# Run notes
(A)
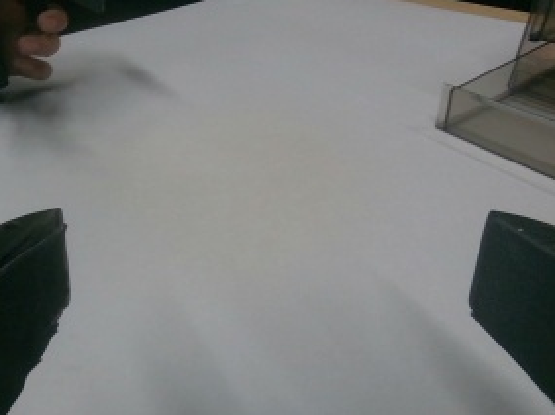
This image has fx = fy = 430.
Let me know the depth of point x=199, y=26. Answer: About 0.504 m
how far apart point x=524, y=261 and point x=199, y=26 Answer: About 0.501 m
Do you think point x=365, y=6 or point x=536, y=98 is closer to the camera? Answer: Point x=536, y=98
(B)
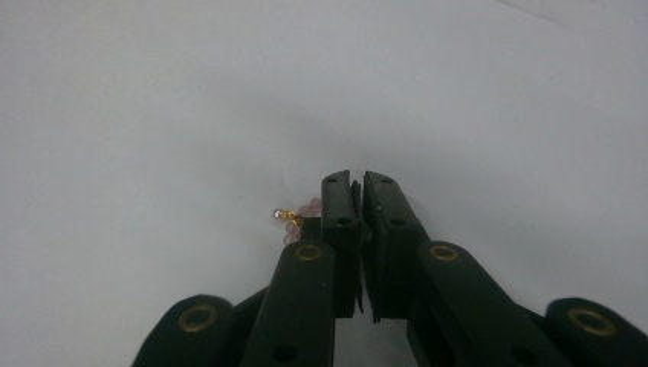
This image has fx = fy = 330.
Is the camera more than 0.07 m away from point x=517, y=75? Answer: Yes
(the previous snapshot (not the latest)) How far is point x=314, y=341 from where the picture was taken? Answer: About 0.171 m
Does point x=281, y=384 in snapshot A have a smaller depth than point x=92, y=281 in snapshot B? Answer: No
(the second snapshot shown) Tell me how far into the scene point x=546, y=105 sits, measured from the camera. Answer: About 0.136 m
